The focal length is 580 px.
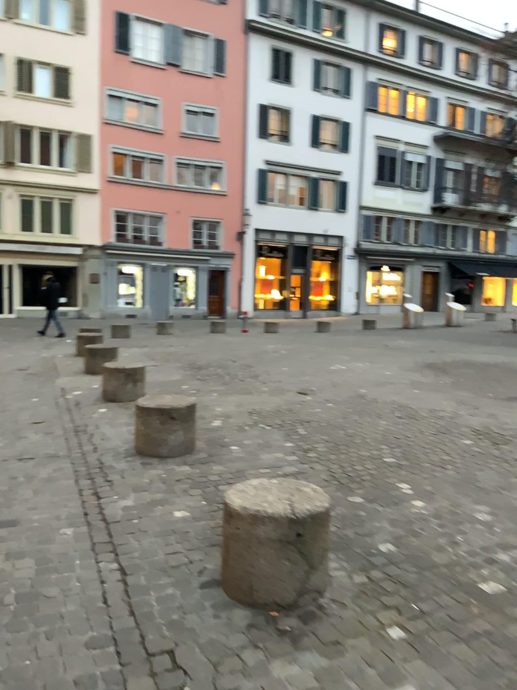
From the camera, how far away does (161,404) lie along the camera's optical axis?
4461 millimetres

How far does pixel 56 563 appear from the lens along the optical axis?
8.81 feet

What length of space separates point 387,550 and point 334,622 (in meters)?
0.73

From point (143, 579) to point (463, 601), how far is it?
1.40 meters

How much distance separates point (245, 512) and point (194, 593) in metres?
0.42

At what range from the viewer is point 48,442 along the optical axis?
443 centimetres

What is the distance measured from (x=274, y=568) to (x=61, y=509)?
1507 mm

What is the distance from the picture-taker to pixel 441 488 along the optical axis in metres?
3.81

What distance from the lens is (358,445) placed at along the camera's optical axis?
4.66 metres

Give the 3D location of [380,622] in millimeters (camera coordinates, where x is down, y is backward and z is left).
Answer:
(1138, -2297, -488)

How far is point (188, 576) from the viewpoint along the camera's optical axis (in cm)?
261

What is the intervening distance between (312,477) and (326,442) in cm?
73

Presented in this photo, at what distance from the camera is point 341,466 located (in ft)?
13.7

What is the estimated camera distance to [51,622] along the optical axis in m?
2.23

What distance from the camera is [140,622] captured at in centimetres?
227

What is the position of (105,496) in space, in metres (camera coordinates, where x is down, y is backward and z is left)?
(0.97, -3.53, 0.93)

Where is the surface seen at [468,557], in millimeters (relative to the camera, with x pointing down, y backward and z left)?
(1091, -2848, -1046)
